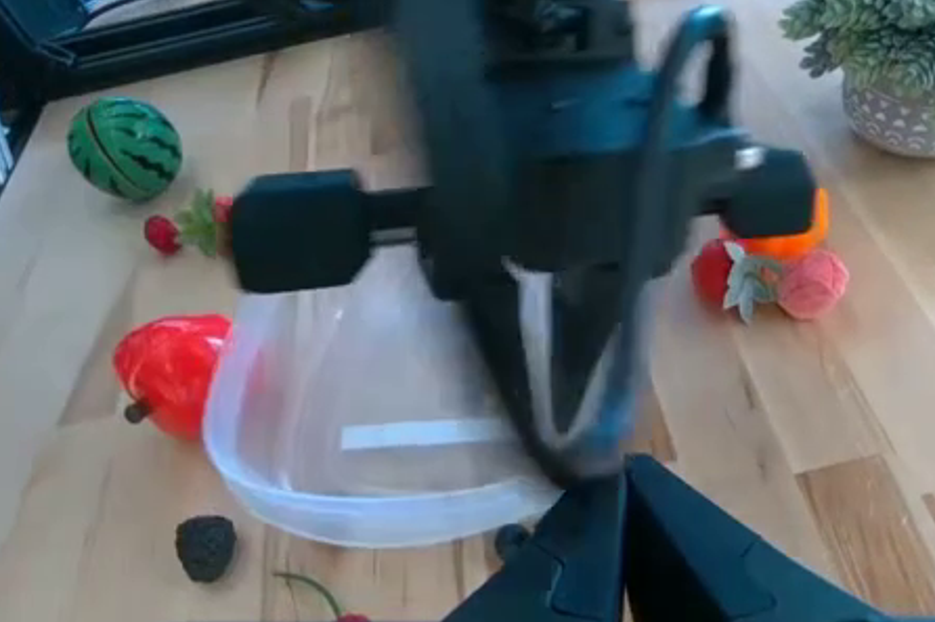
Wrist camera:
Determine whether the dark berry @ [204, 535] is narrower than 4 centimeters. Return a boolean.
True
Camera distance of the red strawberry @ [162, 231]? (Unit: cm)
About 42.1 centimeters.
How far does the camera sit from the dark berry @ [204, 535]? (Unit: cm)
About 28.3 centimeters.
